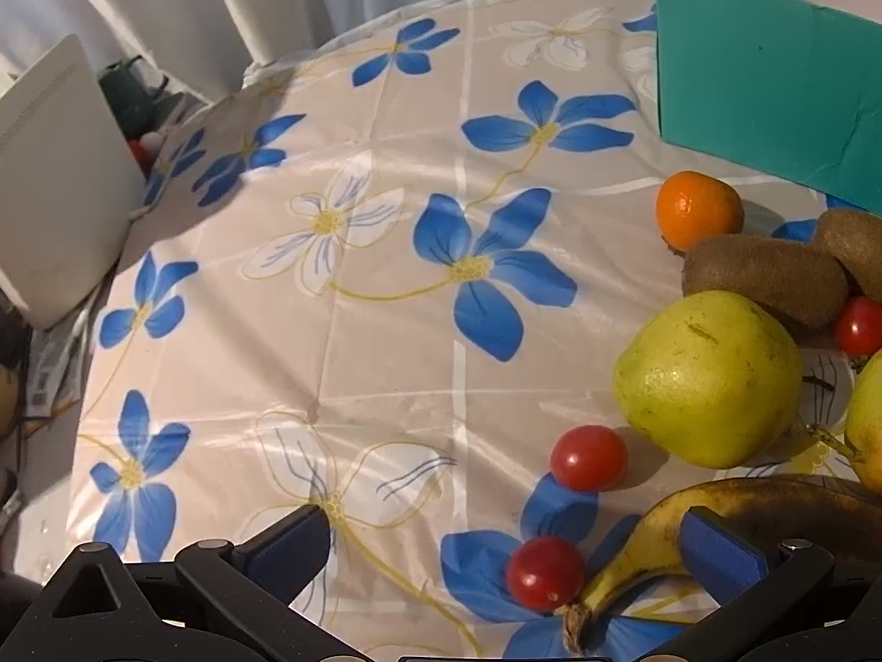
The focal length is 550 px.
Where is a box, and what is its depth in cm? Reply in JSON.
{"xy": [831, 58], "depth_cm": 18.0}
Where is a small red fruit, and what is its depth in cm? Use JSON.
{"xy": [543, 570], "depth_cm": 17.3}
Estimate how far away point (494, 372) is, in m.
0.237
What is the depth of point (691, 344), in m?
0.163
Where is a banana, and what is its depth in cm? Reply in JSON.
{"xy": [771, 510], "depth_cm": 15.8}
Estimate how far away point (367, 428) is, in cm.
23.7
